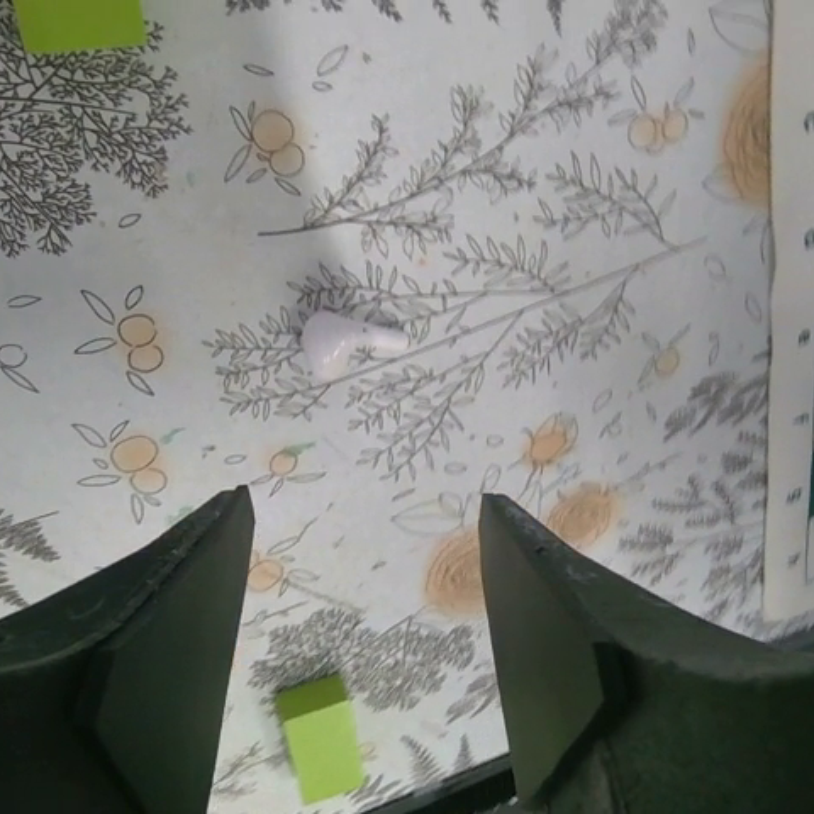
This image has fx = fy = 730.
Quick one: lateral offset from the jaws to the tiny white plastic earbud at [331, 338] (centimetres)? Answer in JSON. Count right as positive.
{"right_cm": -0.9}
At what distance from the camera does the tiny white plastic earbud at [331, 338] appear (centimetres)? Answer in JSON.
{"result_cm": 20.3}
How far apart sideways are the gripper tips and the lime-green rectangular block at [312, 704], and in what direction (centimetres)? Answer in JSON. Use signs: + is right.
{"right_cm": -1.9}
